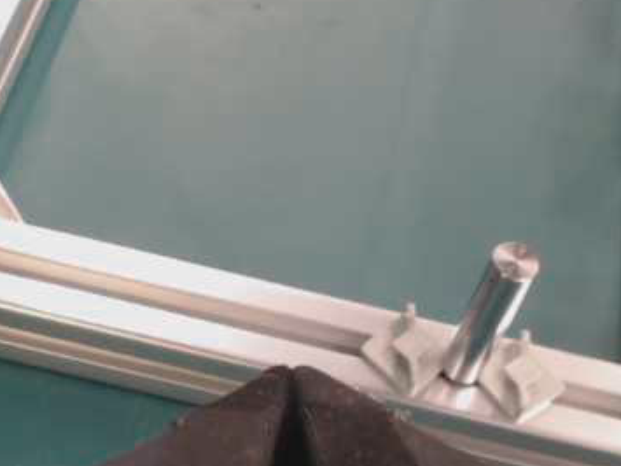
Q: Would a 2.7 centimeters slot accommodate the short metal post at pixel (513,265) widthwise?
1) No
2) Yes
A: 2
Q: From the camera, how far is the short metal post at pixel (513,265)?
1) 27.7 centimeters
2) 42.4 centimeters
A: 1
